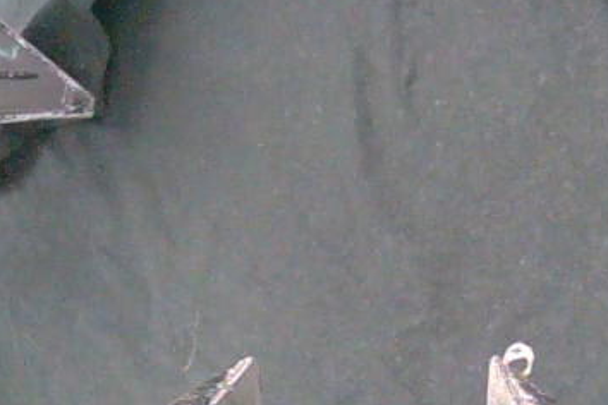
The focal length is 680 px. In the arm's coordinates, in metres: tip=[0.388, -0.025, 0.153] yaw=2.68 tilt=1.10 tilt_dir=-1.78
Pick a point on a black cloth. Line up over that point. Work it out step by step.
Black cloth: at (418, 129)
Where the gripper would land: (540, 390)
Offset right in the picture ≈ -0.052 m
Offset up in the picture ≈ 0.120 m
Picture right, in the arm's axes = (cos(yaw), sin(yaw)) = (cos(2.68), sin(2.68)) = (-0.895, 0.445)
Picture up, in the arm's axes = (-sin(yaw), cos(yaw)) = (-0.445, -0.895)
Move = offset right × picture right + offset up × picture up = -0.052 × (-0.895, 0.445) + 0.120 × (-0.445, -0.895) = (-0.007, -0.131) m
Goal = tip + move = (0.388, -0.025) + (-0.007, -0.131) = (0.381, -0.156) m
Distance to move = √((-0.007)² + (-0.131)²) = 0.131 m
Lined up already (within 0.02 m)? 0.131 ≥ 0.02, so no
